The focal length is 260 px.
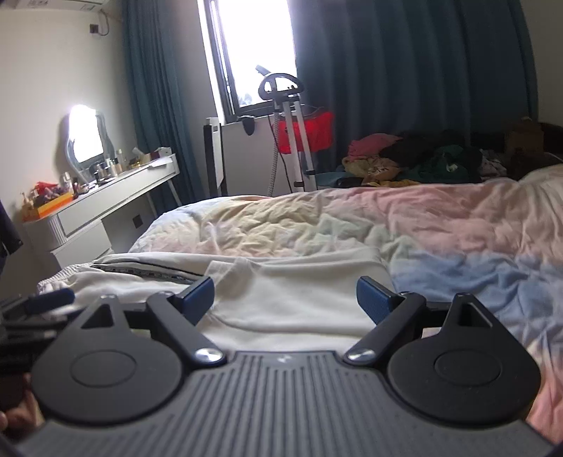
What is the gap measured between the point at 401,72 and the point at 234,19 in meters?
1.25

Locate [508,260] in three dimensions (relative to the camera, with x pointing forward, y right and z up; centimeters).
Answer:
(35.6, 41.6, -7.6)

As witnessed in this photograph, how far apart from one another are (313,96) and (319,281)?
4.709 feet

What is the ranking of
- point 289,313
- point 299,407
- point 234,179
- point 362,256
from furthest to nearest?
point 234,179 → point 362,256 → point 289,313 → point 299,407

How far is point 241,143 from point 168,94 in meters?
0.72

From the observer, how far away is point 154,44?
1496 mm

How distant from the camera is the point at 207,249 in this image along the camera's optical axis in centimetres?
59.2

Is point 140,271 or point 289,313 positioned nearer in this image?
point 289,313

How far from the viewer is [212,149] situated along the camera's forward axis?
1.12 meters

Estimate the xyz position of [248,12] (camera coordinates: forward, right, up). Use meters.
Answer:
(1.457, -0.280, 1.523)

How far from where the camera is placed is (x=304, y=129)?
1315mm

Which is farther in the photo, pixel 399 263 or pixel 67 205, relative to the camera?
pixel 67 205

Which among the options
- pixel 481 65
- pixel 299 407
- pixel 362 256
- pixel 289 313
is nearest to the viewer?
pixel 299 407

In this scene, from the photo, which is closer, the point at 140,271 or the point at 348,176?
the point at 140,271

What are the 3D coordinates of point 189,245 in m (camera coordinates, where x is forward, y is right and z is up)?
(0.603, -0.237, -0.061)

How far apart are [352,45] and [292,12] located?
1.497 feet

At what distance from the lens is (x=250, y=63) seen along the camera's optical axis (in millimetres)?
1654

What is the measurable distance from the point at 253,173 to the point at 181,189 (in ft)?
1.95

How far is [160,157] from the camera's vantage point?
172.4 centimetres

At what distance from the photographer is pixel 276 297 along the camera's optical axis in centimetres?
38.9

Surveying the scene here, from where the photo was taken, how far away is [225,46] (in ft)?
5.32

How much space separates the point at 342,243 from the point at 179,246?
1.236 feet

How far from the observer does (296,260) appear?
463 mm
